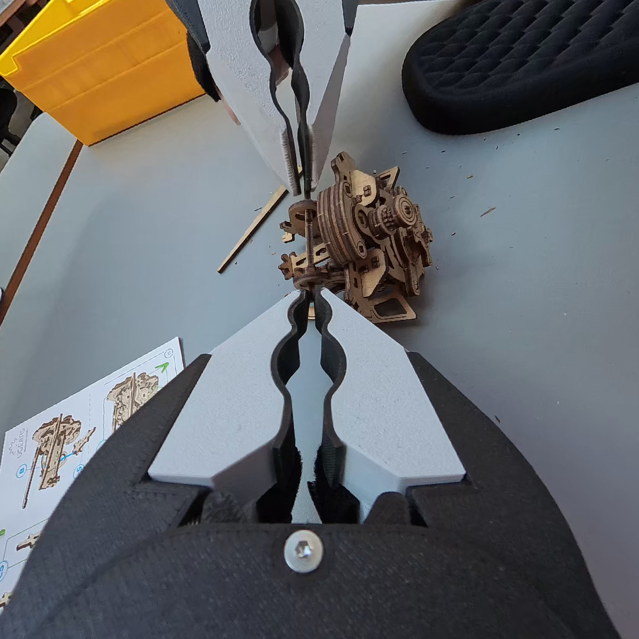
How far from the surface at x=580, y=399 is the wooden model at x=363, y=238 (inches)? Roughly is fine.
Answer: 4 inches.
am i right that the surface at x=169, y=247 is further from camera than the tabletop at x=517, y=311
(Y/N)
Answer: Y.
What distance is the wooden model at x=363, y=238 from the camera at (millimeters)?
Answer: 137 millimeters.
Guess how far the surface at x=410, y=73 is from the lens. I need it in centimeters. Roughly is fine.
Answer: 24 centimeters.
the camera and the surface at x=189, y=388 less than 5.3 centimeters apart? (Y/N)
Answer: N.
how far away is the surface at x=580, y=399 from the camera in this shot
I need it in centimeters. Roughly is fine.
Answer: 13 centimeters.
